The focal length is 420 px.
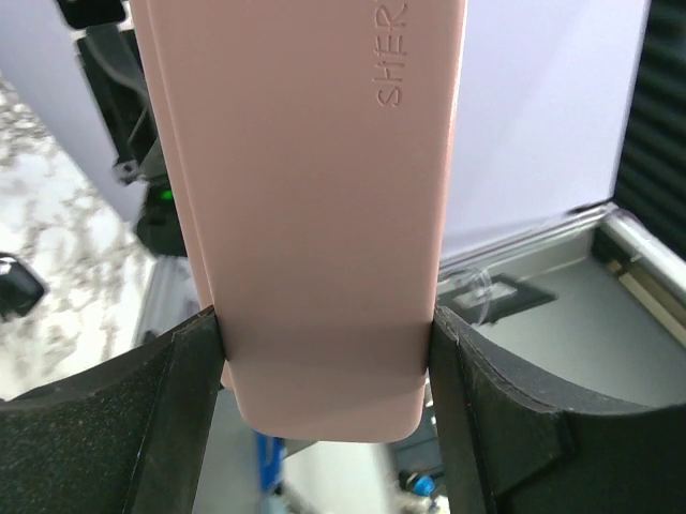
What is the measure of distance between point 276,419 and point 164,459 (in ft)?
0.21

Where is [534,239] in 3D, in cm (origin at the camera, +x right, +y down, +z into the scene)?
(42.9, -5.3, 95.9)

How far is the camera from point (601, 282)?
114.70 inches

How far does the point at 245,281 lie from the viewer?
0.406 ft

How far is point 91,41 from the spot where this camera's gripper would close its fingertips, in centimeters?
25.3

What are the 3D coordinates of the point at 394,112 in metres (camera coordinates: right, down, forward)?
(0.011, -0.036, 0.100)

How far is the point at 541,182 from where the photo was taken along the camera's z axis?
2.862ft

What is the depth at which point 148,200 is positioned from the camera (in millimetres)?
378

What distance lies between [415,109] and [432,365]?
7.7 centimetres

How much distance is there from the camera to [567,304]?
2850 millimetres

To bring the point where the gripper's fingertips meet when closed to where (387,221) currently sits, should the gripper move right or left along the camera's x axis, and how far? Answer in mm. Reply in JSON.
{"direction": "right", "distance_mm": 18}

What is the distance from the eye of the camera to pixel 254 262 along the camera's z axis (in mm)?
120

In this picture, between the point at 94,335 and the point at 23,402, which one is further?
the point at 94,335

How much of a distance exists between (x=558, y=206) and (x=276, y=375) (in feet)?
3.07

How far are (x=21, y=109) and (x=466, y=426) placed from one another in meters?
0.72

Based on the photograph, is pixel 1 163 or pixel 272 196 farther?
pixel 1 163

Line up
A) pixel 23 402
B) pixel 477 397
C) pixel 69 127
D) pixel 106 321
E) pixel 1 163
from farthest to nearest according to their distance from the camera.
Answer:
pixel 69 127
pixel 106 321
pixel 1 163
pixel 477 397
pixel 23 402

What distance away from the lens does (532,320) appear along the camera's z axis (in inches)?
109.84

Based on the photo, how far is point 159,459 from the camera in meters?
0.09

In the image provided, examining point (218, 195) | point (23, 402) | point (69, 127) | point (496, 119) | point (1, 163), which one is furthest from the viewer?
point (496, 119)

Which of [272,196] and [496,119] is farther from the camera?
[496,119]

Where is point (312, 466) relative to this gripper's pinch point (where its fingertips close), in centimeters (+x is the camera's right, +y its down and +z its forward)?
(-9.9, 61.1, 114.1)

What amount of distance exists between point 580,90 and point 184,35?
83.1cm

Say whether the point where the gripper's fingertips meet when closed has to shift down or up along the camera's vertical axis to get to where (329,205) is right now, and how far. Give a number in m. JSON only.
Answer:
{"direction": "up", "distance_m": 0.034}

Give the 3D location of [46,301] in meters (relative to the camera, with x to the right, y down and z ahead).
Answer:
(-0.362, 0.047, 0.502)

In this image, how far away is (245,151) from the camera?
0.11 m

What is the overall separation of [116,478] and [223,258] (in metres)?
0.06
